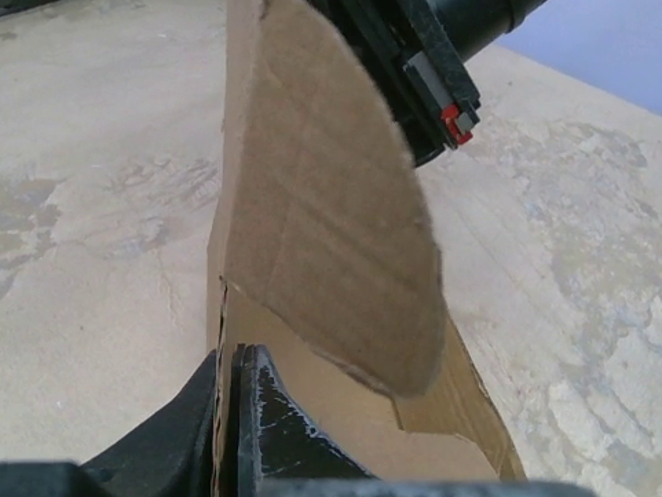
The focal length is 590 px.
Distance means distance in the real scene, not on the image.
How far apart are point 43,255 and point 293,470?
0.932 feet

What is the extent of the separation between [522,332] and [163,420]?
0.937 ft

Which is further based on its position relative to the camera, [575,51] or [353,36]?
[575,51]

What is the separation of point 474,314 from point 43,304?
0.780ft

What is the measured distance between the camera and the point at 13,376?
10.20 inches

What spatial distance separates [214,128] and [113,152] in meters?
0.079

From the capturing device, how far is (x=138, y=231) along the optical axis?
344mm

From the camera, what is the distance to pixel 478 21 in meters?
0.267

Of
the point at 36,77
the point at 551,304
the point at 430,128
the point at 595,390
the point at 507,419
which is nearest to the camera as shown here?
the point at 430,128

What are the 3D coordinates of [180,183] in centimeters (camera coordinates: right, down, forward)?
(-10.0, -4.3, 38.4)

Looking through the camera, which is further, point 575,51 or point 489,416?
point 575,51

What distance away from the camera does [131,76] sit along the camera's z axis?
1.550ft

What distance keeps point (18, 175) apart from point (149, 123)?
0.347 feet

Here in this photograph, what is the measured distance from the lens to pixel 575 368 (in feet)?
1.103

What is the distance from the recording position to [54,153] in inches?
15.04

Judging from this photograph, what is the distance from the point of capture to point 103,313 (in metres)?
0.296

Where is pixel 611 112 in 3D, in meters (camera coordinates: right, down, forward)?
(0.261, -0.128, 0.582)

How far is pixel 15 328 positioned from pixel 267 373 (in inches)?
8.09

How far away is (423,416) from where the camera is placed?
27.7 cm

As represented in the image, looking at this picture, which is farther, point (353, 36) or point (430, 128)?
point (430, 128)

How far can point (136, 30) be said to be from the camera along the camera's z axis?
1.744 feet

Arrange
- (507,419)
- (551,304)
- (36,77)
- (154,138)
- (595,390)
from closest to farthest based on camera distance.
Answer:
(507,419) < (595,390) < (551,304) < (154,138) < (36,77)

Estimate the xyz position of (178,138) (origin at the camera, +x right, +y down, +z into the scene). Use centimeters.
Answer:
(-11.2, -8.0, 42.2)
